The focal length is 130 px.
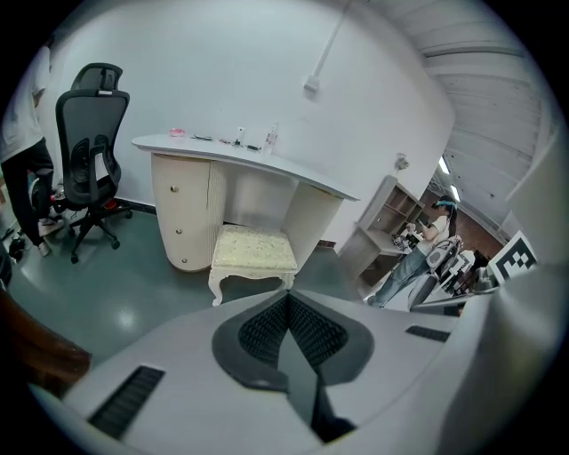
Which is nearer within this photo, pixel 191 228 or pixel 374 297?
pixel 191 228

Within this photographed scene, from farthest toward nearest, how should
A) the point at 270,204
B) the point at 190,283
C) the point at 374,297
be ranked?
the point at 374,297
the point at 270,204
the point at 190,283

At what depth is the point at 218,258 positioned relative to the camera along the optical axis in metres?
0.46

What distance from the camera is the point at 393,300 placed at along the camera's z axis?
1331mm

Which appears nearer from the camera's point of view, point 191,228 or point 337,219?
point 191,228

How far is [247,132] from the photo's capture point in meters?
0.76

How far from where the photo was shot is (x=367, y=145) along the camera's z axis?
0.94 m

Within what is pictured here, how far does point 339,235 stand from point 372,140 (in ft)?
3.40

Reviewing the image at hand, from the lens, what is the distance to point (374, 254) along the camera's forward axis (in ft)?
3.79

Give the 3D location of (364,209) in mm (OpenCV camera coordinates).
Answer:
(857, -188, 1340)

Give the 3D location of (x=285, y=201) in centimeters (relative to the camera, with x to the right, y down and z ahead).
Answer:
(0.2, -21.5, 112.9)

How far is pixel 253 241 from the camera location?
22.84 inches

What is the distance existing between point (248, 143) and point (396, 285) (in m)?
1.93

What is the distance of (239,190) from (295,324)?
3.424 feet

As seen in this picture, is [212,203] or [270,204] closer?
[212,203]

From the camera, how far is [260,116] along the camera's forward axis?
0.72m

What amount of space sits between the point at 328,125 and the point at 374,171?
2.080 feet

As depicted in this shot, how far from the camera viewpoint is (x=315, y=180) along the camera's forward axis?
0.54 meters

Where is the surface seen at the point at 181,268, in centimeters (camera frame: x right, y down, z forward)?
(-64.8, 26.6, 69.6)

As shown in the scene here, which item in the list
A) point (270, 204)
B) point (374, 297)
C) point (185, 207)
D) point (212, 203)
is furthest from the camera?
point (374, 297)

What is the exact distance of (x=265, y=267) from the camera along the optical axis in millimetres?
507

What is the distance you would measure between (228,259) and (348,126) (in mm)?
1191

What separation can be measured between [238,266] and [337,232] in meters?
1.25
